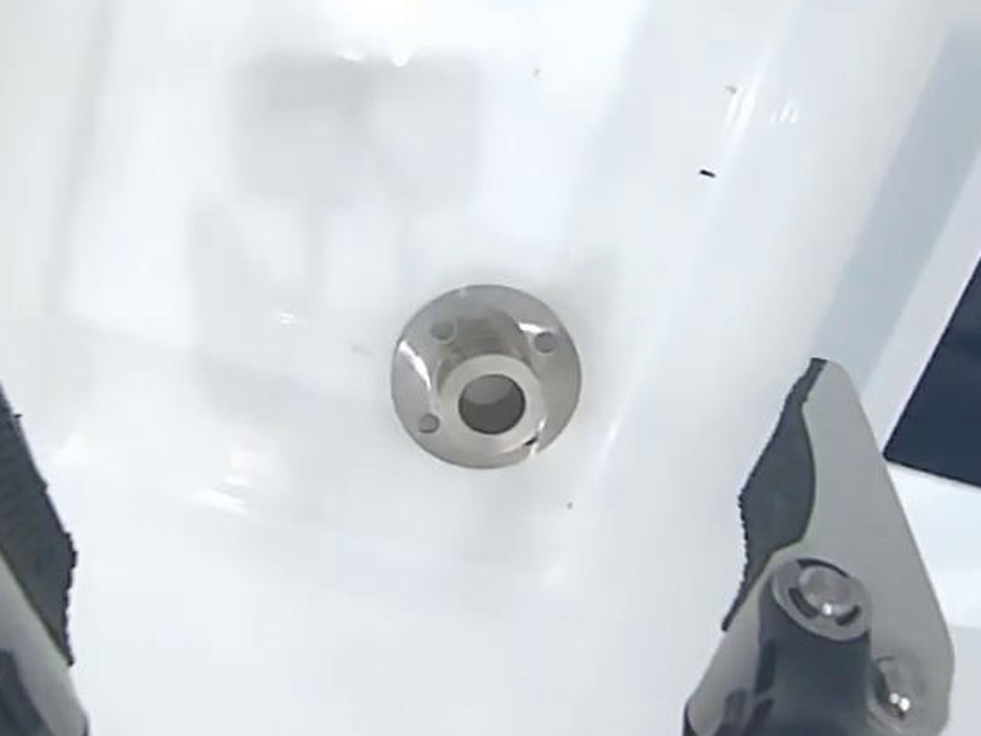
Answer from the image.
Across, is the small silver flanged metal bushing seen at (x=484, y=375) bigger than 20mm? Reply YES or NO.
YES.
